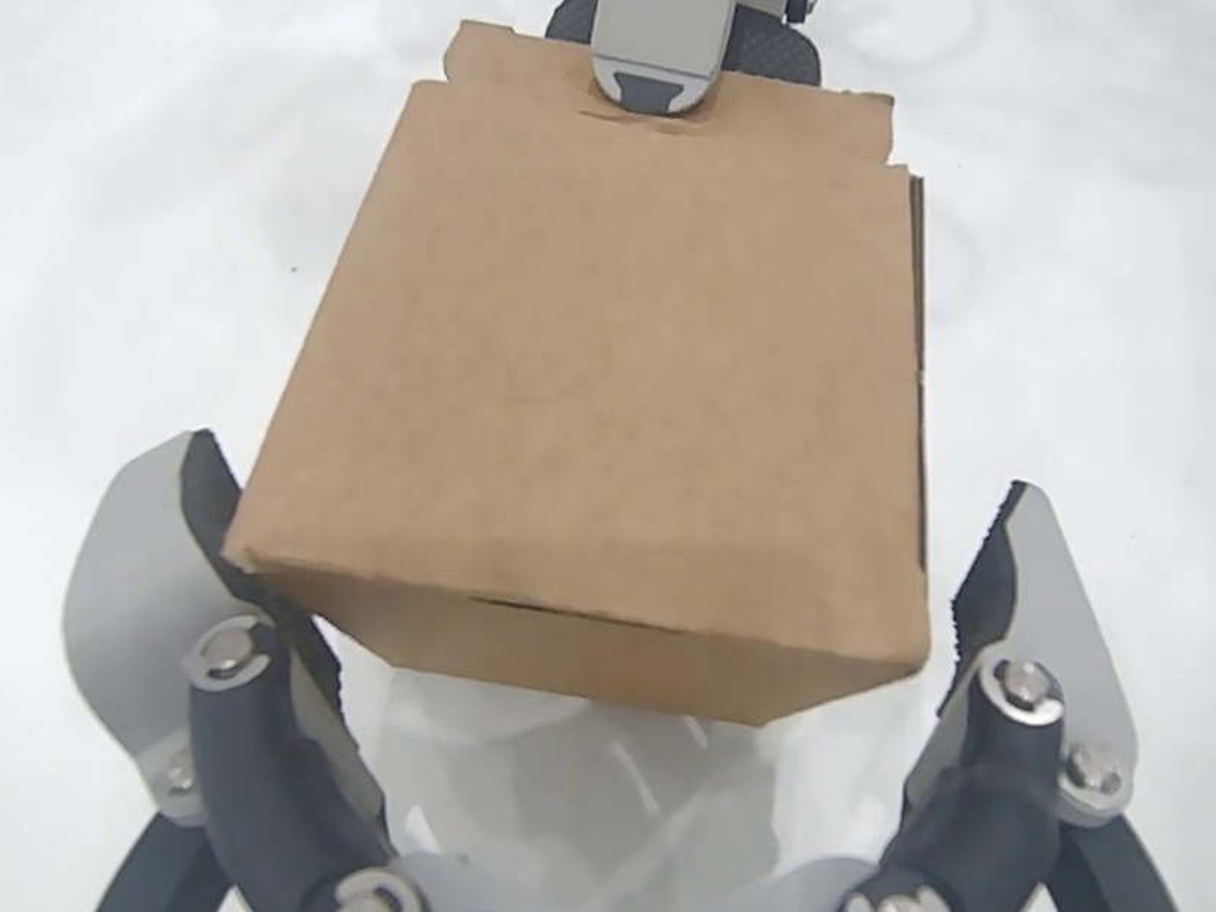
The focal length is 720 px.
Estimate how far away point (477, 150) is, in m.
0.11
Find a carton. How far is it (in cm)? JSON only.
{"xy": [596, 432], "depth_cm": 8.8}
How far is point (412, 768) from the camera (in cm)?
14.5
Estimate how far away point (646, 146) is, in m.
0.12
